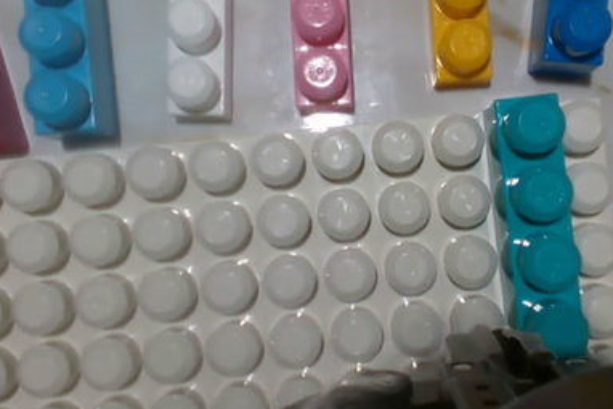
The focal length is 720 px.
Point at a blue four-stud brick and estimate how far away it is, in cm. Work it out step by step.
Pixel: (535, 193)
Edges: (507, 231), (569, 224)
Size in the image = sqrt((569 - 507)^2 + (231 - 224)^2) = 62 px
Real size ≈ 2.9 cm
Distance = focal length * real size / size in the image = 720 * 2.9 / 62 = 33.7 cm
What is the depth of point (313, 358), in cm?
37.4
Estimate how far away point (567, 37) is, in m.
0.36
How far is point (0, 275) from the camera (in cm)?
38.1
